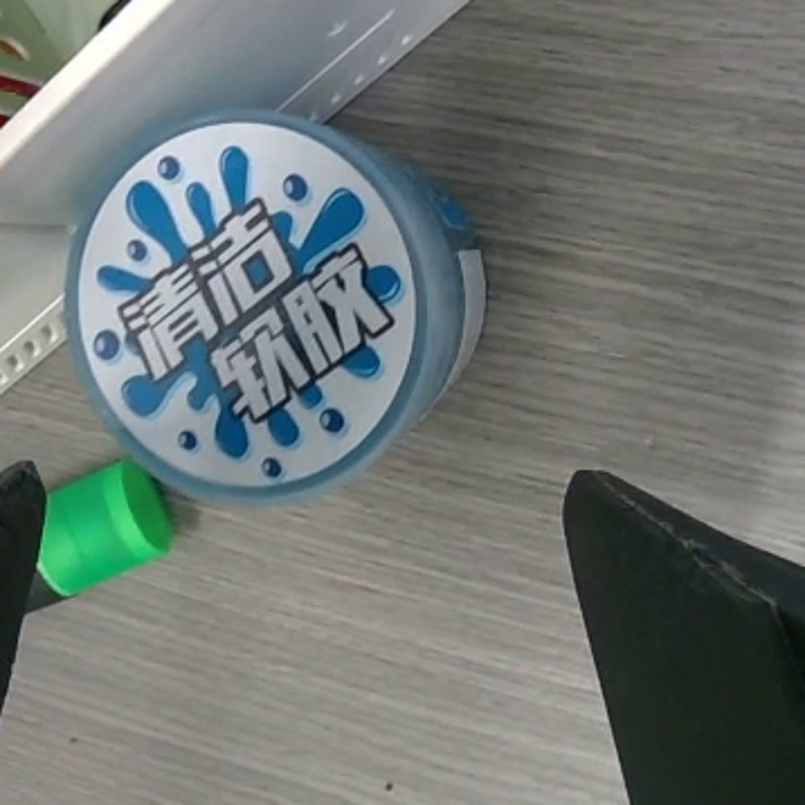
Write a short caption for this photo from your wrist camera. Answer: A round tub with a splash-patterned lid sits on a wood-grain surface beside a white plastic container.
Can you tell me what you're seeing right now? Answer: I see a round blue tub with Chinese characters on its lid, a bright green cylindrical object and part of a white plastic container on a greyish wood-grain surface, with dark gripper fingers at the edges.
Would you need to slide right to line up with the green cap @ column 102, row 527? Write 1 for yes and 0 for no. Answer: 0
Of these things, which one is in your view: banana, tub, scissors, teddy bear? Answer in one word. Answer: Tub
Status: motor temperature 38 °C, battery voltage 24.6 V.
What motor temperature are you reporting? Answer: 38 °C
